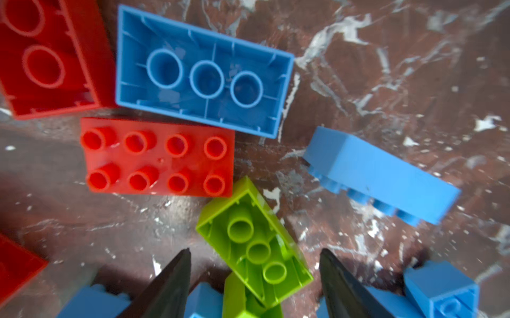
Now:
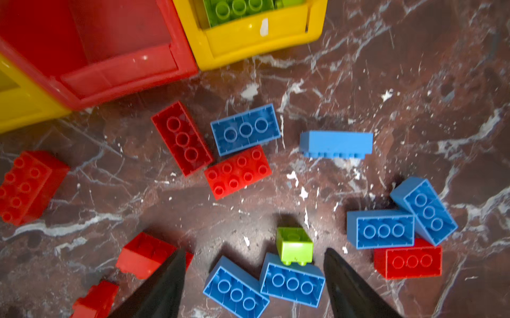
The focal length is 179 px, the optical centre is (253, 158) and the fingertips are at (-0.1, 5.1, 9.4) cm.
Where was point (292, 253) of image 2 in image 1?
out of view
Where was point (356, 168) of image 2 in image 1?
[378, 220]
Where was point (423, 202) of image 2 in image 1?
[450, 310]
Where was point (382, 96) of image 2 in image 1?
[478, 122]
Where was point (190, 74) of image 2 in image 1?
out of view
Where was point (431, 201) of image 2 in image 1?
[461, 311]
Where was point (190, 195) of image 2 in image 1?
[58, 157]
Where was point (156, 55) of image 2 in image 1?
out of view
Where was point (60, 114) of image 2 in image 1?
out of view
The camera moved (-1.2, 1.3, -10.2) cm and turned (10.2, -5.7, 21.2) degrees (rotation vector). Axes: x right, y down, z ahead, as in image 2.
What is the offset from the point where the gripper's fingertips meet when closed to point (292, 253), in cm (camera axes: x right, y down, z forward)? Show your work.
Match in image 1: out of view, so can't triangulate
Depth by eye ≈ 17.8 cm
Right of the camera ≈ 3.9 cm
Down from the camera ≈ 8.9 cm
Offset = (right, down, depth) - fingertips = (3.9, 8.9, 17.8) - (-0.1, 5.1, 9.4) = (4.0, 3.8, 8.4) cm
Would the fingertips close on that exact spot? no
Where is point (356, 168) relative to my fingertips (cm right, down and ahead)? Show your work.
Match in image 1: (378, 220)
Lens distortion: small
With the camera's turn undone = (378, 220) rotated by (-10.2, 5.7, -21.2) degrees = (438, 202)
Parallax in x = 438 - 356 = 82 px
Pixels from centre = 438 - 253 = 185 px
Depth = (focal length · move right - pixels from centre · move ahead) / parallax = (179 · (-1.2) - 185 · (-10.2)) / 82 = (-214.8 - (-1887)) / 82 = 1672.2 / 82 = 20.4 cm
Right of the camera = (x - centre x) · depth / focal length = (356 - 253) · 20.4 / 179 = 11.7 cm
Down from the camera = (y - centre y) · depth / focal length = (168 - 158) · 20.4 / 179 = 1.1 cm
Offset = (right, down, depth) - fingertips = (11.7, 1.1, 20.4) - (-0.1, 5.1, 9.4) = (11.8, -4.0, 11.0) cm
Would the fingertips close on that exact spot? no
